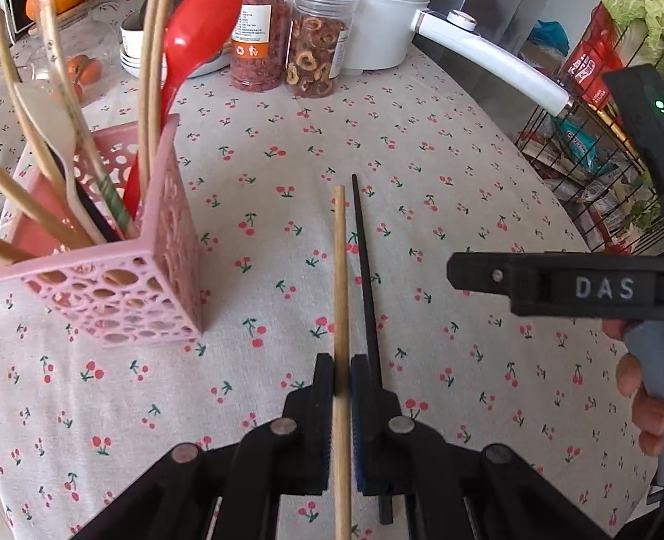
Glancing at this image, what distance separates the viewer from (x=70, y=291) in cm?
9.6

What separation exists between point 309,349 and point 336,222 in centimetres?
7.4

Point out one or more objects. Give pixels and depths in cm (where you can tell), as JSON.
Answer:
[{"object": "bamboo chopstick", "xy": [339, 280], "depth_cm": 14.4}, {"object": "white pot", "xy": [381, 17], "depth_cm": 25.9}, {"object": "counter", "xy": [458, 177], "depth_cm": 27.9}, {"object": "black chopstick", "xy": [365, 264], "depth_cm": 20.8}, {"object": "cream spoon", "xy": [48, 125]}, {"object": "red spoon", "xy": [200, 27]}]

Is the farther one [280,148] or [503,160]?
[503,160]

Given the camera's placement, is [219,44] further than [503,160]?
No

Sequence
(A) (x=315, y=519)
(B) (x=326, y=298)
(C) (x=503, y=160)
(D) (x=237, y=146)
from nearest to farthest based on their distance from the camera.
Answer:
(A) (x=315, y=519) < (B) (x=326, y=298) < (D) (x=237, y=146) < (C) (x=503, y=160)

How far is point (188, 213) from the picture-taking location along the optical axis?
0.167 m

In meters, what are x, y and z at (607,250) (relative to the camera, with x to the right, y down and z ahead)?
(0.438, -0.037, 0.364)

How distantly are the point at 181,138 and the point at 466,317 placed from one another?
272 mm

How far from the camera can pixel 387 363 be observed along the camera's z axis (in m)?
0.181

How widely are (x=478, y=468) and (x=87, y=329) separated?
0.582 feet

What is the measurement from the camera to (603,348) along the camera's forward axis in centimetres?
20.8

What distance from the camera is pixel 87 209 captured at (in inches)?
4.37

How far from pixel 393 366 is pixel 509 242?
163mm

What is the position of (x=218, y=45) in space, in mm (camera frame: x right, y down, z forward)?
(-45, -89, 97)

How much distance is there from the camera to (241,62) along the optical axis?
0.850 feet

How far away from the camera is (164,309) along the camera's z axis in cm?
12.8

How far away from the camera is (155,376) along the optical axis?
6.01 inches
